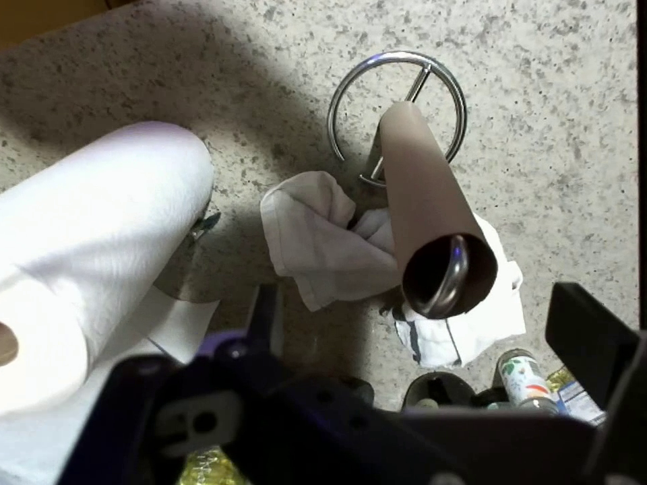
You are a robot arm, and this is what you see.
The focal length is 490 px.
[INFO] the surface at (625, 204) z-depth: 20.0 inches.
[INFO] the surface at (549, 106) z-depth: 18.4 inches.
[INFO] the surface at (185, 27) z-depth: 17.9 inches.
[INFO] the surface at (219, 253) z-depth: 22.1 inches.
[INFO] the surface at (92, 169) z-depth: 14.5 inches.
